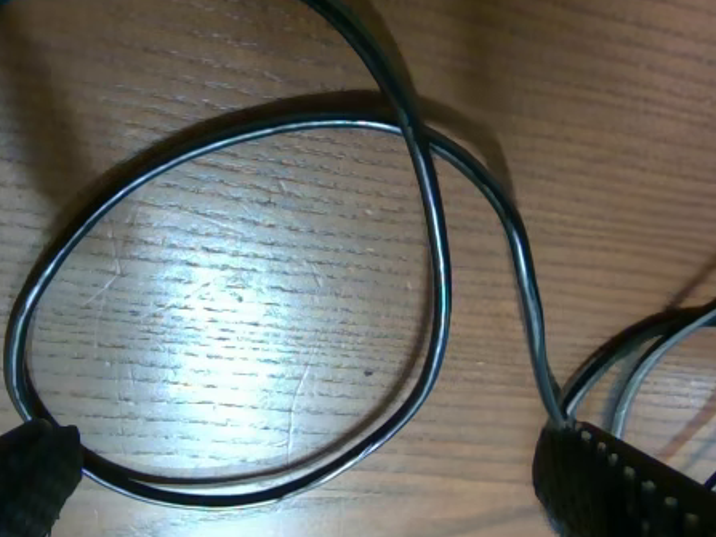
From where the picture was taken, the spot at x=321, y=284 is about 139 millimeters away.
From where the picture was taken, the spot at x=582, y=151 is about 140 millimeters away.
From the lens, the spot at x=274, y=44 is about 108 millimeters away.
